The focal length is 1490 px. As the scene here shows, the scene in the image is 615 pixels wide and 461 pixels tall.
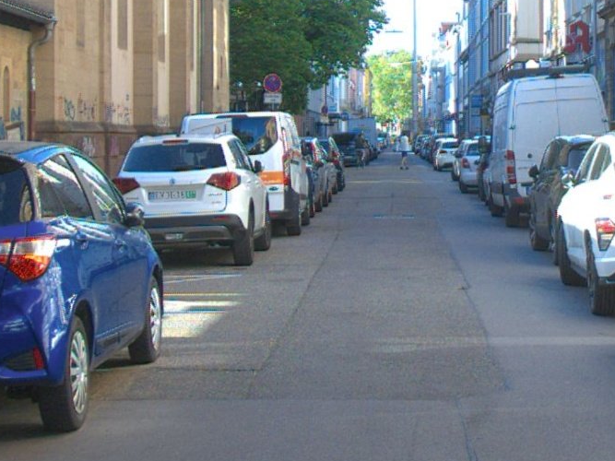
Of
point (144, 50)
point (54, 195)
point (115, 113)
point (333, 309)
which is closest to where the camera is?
point (54, 195)

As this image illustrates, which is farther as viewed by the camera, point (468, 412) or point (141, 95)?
point (141, 95)

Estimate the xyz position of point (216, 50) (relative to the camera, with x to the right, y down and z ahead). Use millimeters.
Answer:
(-3049, -5753, 49927)

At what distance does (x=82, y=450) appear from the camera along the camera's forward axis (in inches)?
291

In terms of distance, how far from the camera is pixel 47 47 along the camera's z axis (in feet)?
87.7

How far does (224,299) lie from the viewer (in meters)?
14.5

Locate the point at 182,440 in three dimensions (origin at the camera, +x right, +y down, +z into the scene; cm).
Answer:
(-62, 100, 767)

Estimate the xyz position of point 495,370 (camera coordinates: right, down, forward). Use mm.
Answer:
(1261, 892, 10000)

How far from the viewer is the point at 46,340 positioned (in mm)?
7639

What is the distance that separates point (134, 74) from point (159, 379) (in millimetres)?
28284

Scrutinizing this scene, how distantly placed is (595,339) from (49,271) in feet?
17.6

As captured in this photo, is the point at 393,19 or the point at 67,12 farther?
the point at 393,19

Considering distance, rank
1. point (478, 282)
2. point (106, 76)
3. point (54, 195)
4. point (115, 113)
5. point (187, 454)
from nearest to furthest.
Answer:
point (187, 454) < point (54, 195) < point (478, 282) < point (106, 76) < point (115, 113)

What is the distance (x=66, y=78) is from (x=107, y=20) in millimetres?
3581

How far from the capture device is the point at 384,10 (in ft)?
222

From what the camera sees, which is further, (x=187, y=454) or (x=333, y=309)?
(x=333, y=309)

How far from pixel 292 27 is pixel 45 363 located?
49919 mm

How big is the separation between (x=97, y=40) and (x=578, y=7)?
21570mm

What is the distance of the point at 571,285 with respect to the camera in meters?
15.9

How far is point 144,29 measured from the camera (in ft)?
123

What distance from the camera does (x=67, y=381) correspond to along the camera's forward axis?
25.8ft

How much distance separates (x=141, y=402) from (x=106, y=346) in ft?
1.41

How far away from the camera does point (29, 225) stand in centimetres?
784
